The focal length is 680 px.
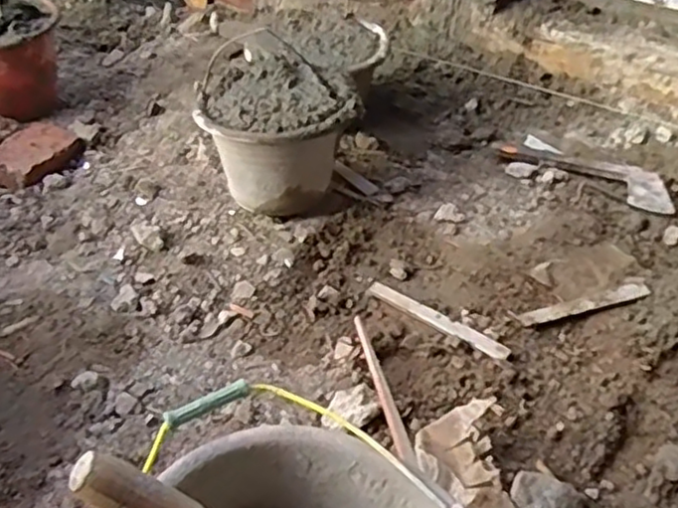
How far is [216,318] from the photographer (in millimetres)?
958

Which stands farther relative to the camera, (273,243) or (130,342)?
(273,243)

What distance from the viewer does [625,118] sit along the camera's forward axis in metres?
1.35

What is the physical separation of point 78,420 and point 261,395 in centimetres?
22.5

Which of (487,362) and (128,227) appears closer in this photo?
(487,362)

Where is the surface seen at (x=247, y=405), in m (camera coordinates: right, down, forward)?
(-0.115, 0.184, 0.836)

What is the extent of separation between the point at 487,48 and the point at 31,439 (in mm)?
1185

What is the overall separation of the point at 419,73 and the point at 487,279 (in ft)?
2.08

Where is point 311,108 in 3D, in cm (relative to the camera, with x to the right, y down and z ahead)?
(-4.3, -21.6, 100.1)

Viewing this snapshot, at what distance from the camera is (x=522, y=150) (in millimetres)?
1248

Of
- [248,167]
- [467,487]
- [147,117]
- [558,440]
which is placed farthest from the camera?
[147,117]

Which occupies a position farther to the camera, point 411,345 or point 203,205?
point 203,205

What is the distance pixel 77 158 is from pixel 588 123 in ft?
3.23

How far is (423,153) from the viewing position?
1.25 m

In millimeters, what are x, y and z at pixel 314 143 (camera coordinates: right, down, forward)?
(-38, -161, 981)

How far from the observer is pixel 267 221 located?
1080 millimetres

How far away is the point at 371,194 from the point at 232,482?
658 millimetres

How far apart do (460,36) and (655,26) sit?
37.8 cm

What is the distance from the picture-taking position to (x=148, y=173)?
120.3 centimetres

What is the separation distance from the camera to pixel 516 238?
3.519 ft

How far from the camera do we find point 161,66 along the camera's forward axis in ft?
5.06

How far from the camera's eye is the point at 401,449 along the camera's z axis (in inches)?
30.75

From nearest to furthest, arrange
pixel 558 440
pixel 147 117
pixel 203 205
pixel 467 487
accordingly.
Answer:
pixel 467 487 → pixel 558 440 → pixel 203 205 → pixel 147 117
